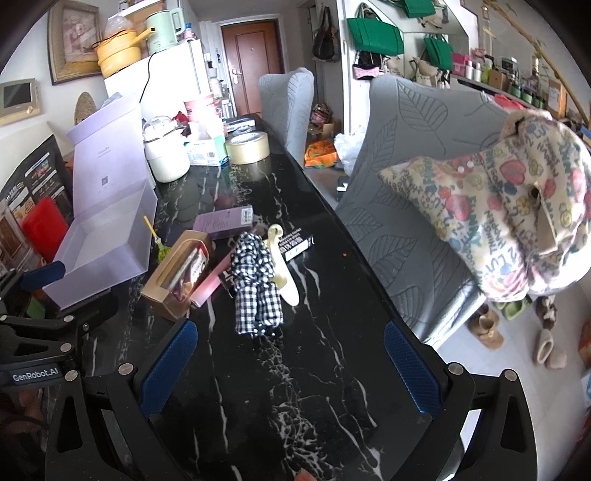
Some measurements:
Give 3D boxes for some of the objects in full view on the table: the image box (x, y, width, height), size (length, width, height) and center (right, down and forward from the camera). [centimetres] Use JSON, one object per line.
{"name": "black white checkered cloth", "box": [231, 233, 52, 103], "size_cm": [8.3, 3.9, 6.5], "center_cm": [-3.5, 4.5, 20.4]}

